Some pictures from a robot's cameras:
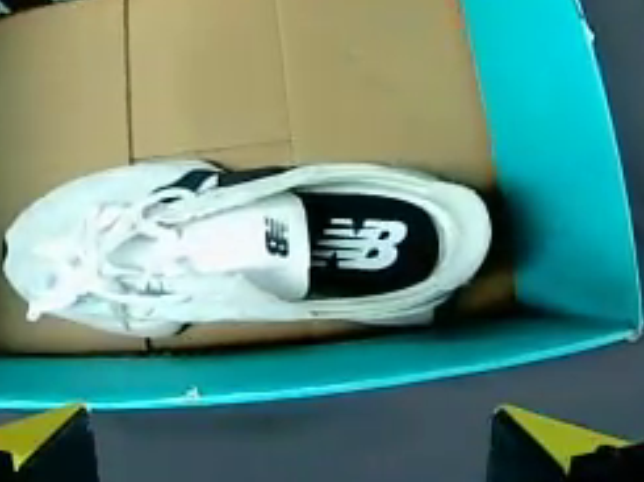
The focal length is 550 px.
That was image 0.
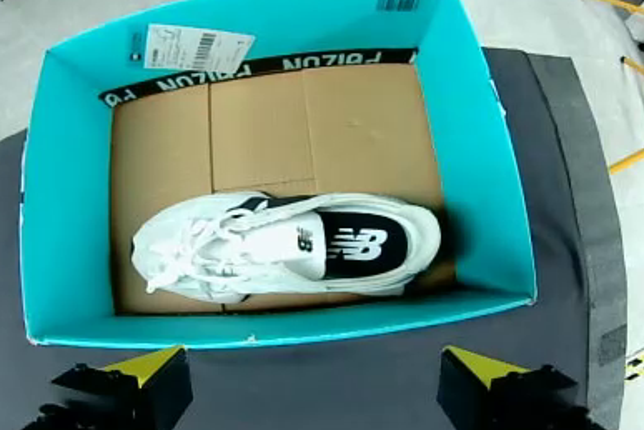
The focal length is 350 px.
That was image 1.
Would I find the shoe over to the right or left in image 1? left
